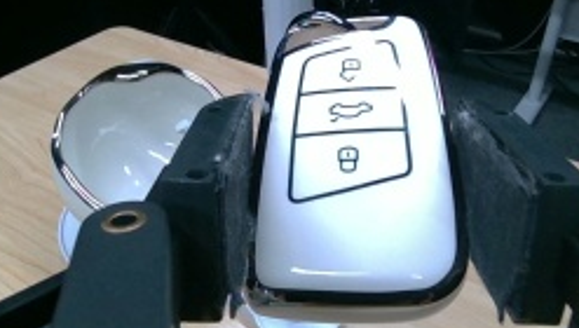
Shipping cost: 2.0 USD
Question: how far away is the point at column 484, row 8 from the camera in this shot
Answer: It's 1956 mm away.

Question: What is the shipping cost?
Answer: 2.0 USD

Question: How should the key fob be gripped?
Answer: Gently by its sides, avoiding the buttons.

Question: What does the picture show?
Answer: A white car key fob between the dark jaws of a gripper, with a wooden table behind it.

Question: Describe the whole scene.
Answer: A white car key fob with shiny trim and three button sections sits between two dark gripper jaws. Behind it, a white rounded object with a shiny rim stands on a light wooden table. The background beyond the table is dark.

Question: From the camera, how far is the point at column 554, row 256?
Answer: Somewhere near 74 mm.

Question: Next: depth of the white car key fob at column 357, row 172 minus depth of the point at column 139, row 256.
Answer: By about 31 mm.

